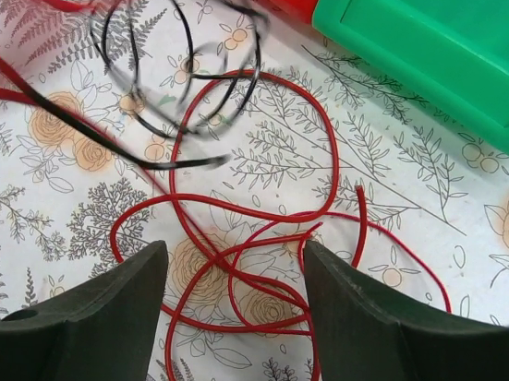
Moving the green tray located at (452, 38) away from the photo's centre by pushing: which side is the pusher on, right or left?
Left.
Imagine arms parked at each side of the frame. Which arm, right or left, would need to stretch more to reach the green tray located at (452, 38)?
Left.
